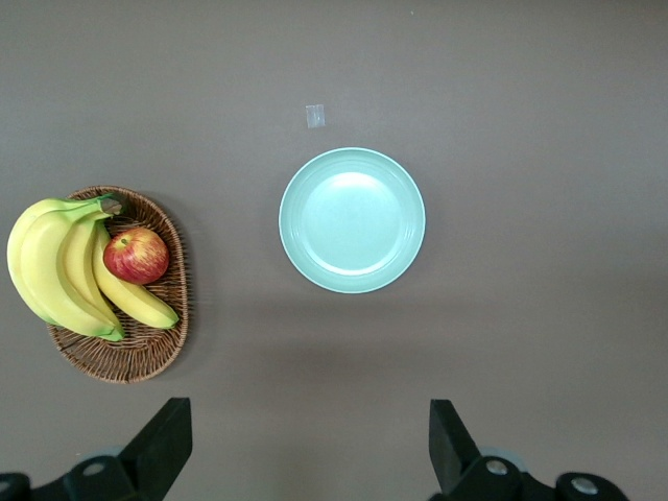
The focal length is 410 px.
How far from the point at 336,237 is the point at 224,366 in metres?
0.255

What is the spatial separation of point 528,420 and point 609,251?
271mm

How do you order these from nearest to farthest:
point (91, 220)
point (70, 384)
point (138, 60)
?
point (91, 220) < point (138, 60) < point (70, 384)

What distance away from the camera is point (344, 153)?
54.3 cm

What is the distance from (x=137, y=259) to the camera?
1.697ft

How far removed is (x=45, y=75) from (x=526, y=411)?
2.758 feet

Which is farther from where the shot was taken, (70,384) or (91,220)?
(70,384)

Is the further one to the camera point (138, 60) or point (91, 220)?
point (138, 60)

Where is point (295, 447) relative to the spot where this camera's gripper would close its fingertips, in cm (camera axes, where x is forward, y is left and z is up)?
(44.9, 5.3, -23.0)

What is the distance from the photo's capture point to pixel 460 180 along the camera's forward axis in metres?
0.561

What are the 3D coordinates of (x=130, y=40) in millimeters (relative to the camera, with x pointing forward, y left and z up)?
(551, 284, 296)

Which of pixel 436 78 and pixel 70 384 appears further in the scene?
pixel 70 384

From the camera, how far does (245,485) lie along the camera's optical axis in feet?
2.045

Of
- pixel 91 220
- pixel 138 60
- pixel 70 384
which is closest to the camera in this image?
pixel 91 220

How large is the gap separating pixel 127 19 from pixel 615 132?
68.3 centimetres

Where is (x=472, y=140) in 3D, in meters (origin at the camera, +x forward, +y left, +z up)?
(0.554, -0.185, 0.158)

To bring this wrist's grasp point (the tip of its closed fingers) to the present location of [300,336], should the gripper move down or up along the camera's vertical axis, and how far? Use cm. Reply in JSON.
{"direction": "down", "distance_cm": 5.7}

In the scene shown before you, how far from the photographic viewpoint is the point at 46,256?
1.576ft

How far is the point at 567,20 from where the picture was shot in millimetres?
531

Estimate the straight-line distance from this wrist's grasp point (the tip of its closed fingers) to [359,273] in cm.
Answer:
41.1

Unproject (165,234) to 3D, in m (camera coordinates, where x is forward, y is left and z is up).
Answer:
(0.558, 0.238, 0.029)

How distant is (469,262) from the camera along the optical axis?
0.574 m

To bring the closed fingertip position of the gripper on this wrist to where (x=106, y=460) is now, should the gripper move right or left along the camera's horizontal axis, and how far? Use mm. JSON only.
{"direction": "left", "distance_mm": 51}

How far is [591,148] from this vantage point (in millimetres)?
550

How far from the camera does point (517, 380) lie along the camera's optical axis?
23.22 inches

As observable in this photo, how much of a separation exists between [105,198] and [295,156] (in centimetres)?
24.9

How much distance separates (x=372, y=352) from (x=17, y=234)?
1.575 ft
